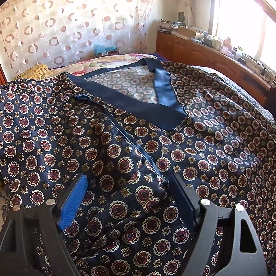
Farther one, the surface at x=65, y=87 or the surface at x=157, y=124?
Answer:
the surface at x=65, y=87
Farther one, the surface at x=97, y=43 or the surface at x=164, y=135?
Answer:
the surface at x=97, y=43
Farther one, the surface at x=46, y=185 or the surface at x=164, y=146?
Answer:
the surface at x=164, y=146
distance from camera to the surface at x=102, y=78?
Answer:
24.1 centimetres
What's the 3D distance the surface at x=97, y=43 to the surface at x=157, y=124?
Answer:
190.8 centimetres
